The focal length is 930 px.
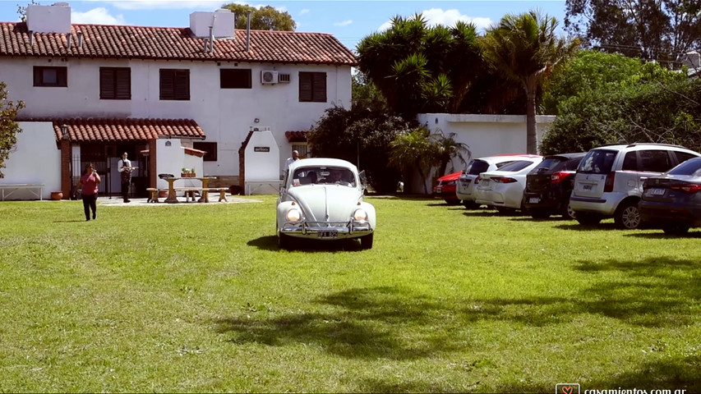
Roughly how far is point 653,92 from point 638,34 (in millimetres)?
35802

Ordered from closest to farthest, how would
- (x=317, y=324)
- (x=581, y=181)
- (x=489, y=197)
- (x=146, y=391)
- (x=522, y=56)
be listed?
(x=146, y=391), (x=317, y=324), (x=581, y=181), (x=489, y=197), (x=522, y=56)

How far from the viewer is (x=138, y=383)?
267 inches

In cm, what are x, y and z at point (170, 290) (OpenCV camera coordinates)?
(-223, 116, 1150)

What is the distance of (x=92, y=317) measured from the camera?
9.54 metres

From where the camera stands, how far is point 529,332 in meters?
8.77

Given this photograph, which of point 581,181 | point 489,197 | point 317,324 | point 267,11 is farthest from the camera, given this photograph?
point 267,11

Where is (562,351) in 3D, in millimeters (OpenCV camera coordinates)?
(1804, 1318, 7902)

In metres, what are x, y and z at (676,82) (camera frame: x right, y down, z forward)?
(10.83, -3.81, 30.83)

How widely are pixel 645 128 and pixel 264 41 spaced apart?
70.4 ft

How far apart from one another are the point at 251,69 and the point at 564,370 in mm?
37790

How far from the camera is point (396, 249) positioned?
16.0 meters

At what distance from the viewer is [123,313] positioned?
9.74 meters

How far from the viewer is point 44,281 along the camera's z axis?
479 inches

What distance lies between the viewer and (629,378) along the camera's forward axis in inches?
271

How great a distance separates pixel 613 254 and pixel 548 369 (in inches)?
314

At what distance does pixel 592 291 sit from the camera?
1107 cm

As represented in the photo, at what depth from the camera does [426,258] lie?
14.6 meters

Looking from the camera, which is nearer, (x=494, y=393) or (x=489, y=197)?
(x=494, y=393)

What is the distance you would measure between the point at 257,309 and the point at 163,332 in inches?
59.2

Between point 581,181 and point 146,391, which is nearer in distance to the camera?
point 146,391

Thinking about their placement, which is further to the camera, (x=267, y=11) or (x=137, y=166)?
(x=267, y=11)

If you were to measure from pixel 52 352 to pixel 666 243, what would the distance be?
11506 millimetres
